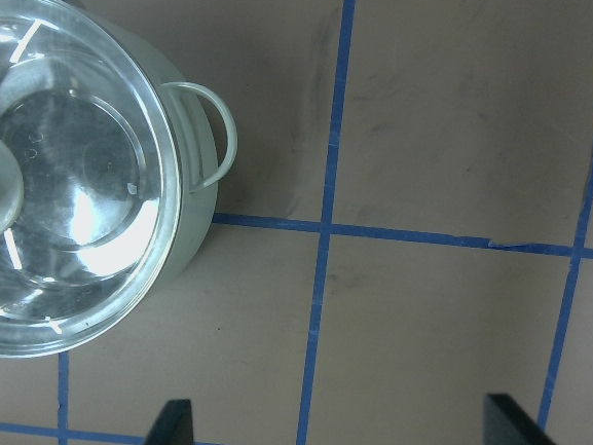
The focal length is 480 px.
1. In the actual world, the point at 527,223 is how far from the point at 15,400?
52.9 centimeters
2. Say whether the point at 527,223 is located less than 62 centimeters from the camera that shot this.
yes
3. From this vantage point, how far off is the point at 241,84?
42.2 centimeters
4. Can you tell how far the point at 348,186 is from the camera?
43.3 centimeters
